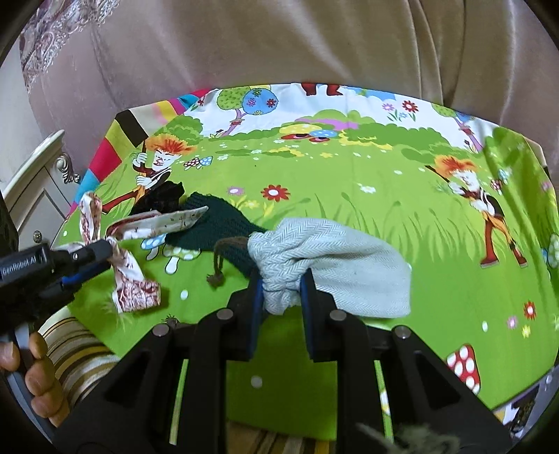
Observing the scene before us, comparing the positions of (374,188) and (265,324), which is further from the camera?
(374,188)

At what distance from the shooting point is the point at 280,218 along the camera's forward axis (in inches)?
9.99

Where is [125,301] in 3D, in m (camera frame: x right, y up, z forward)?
(-0.146, -0.078, 0.150)

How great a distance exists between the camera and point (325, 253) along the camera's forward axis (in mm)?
117

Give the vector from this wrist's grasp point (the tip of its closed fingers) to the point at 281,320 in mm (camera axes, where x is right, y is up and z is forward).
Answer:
(-2, -53, 43)

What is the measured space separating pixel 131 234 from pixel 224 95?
50.8 cm

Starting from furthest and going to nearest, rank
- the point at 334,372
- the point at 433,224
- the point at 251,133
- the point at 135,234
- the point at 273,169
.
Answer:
the point at 251,133, the point at 273,169, the point at 433,224, the point at 135,234, the point at 334,372

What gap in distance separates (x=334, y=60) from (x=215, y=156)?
35.6cm

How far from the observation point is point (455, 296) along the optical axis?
6.09 inches

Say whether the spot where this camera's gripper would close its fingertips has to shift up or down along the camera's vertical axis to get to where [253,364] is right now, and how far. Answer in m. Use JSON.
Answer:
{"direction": "down", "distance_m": 0.085}

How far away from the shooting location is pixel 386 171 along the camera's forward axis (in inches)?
11.80

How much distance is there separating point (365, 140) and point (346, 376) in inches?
15.96

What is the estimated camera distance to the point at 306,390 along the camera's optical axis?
0.127m

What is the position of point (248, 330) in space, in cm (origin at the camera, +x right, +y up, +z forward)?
(-1.3, -4.2, 7.2)

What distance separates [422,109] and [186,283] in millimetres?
603

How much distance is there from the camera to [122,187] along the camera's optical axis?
1.077ft

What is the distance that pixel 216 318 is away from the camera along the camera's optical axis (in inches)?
2.91

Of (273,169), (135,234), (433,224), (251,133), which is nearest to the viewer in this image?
(135,234)

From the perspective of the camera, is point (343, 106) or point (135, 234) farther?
point (343, 106)

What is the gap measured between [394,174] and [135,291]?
36.2 centimetres

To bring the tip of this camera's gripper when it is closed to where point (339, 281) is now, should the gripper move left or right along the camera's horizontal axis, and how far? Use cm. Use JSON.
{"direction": "right", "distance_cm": 3.3}

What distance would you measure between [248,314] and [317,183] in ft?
0.783

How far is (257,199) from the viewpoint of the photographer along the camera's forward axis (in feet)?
0.926

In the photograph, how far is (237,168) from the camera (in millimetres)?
341

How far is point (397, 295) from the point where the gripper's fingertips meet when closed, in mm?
86

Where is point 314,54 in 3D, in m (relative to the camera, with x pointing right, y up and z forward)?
(0.074, 0.378, 0.393)

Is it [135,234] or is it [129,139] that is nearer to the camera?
[135,234]
